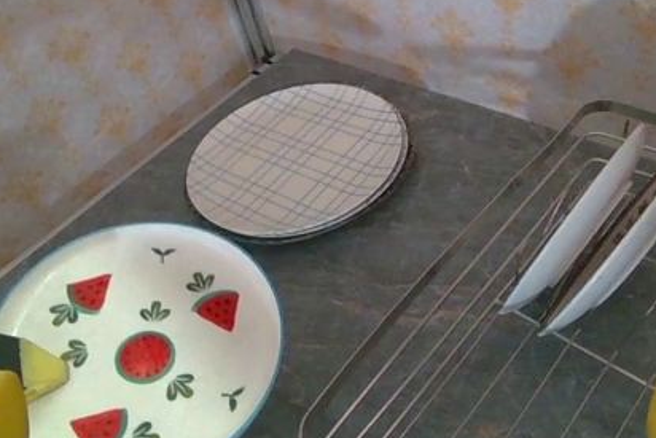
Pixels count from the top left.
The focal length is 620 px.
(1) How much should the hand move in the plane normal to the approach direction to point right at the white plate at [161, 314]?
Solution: 13.0 centimeters left and 22.9 centimeters down.
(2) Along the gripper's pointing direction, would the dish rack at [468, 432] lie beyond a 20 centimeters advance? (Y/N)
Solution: Y.
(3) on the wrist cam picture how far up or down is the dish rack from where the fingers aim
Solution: 32.3 centimeters down.
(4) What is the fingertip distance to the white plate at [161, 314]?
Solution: 39.7 centimeters.
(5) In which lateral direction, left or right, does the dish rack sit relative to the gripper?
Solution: Right.
